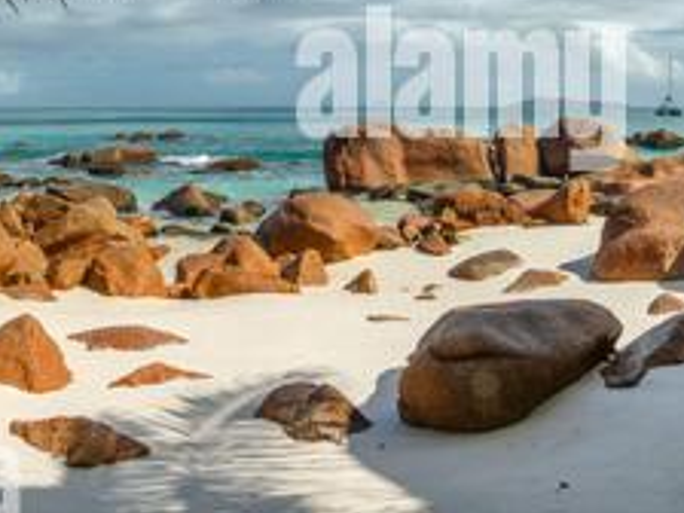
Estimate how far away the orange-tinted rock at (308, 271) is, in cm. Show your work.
Edge pixels: (281, 269), (327, 269)
Actual span ≈ 36.6 cm
Apparent span = 327 - 281 = 46 px
Focal length ≈ 1010 px
Distance from the camera = focal length · actual span / apparent span = 1010 · 36.6 / 46 = 803.6 cm
